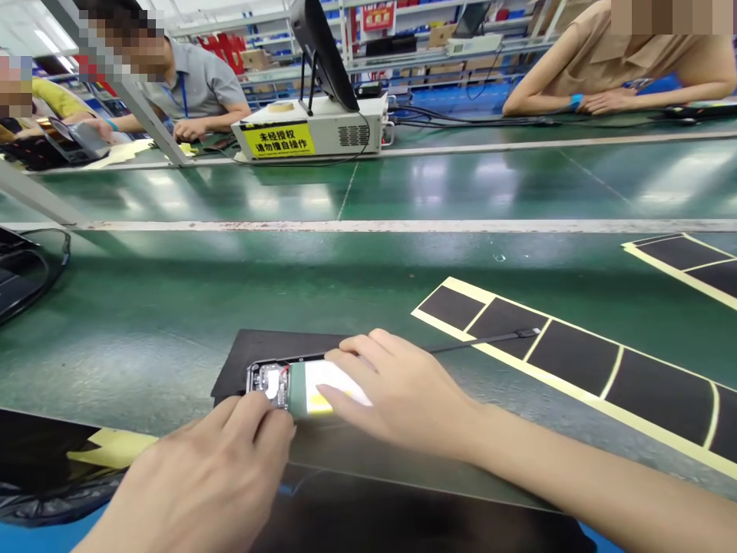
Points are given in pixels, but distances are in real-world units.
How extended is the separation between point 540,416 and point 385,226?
37.8 cm

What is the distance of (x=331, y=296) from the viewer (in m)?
0.333

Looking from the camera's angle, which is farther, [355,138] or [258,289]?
[355,138]

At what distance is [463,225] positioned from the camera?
0.446 m

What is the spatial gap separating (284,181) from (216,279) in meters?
0.632

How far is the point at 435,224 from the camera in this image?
44.6 cm

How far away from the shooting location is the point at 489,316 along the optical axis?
0.311 meters

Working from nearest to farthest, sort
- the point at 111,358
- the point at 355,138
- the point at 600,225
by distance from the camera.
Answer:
the point at 111,358, the point at 600,225, the point at 355,138

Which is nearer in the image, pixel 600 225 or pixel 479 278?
pixel 479 278

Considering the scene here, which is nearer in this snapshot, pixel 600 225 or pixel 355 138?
pixel 600 225

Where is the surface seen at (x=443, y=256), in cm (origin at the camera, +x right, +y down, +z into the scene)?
(11.4, -4.1, 38.8)

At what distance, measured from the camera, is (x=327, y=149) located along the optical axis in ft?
2.308

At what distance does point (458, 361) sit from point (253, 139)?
90.3 cm

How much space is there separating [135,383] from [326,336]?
23.8 centimetres

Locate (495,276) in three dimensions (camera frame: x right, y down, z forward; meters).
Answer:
(0.176, 0.000, 0.361)

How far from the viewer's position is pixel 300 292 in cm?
33.8

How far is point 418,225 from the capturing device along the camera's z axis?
0.445 metres

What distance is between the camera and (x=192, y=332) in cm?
29.6

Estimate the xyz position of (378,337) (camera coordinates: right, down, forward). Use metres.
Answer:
(0.008, 0.070, 0.210)

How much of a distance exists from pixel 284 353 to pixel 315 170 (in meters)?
0.754

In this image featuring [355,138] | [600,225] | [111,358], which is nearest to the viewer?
[111,358]

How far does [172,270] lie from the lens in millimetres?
384

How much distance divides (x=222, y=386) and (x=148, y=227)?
1.717ft
